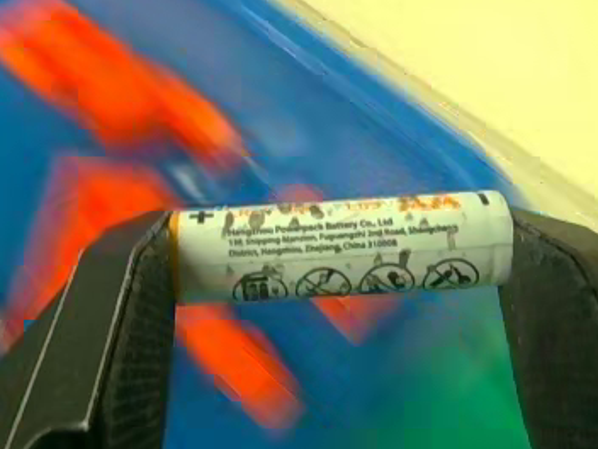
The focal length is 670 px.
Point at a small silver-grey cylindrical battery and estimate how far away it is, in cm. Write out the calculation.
Position in the image: (340, 247)
Opposite edges: (175, 258), (514, 236)
Span in the image = √((514 - 175)² + (258 - 236)²) = 340 px
Actual span ≈ 4.6 cm
Distance = focal length × actual span / span in the image = 670 × 4.6 / 340 = 9.1 cm
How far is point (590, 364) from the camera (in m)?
0.068
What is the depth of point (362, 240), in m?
0.094
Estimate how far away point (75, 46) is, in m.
0.225
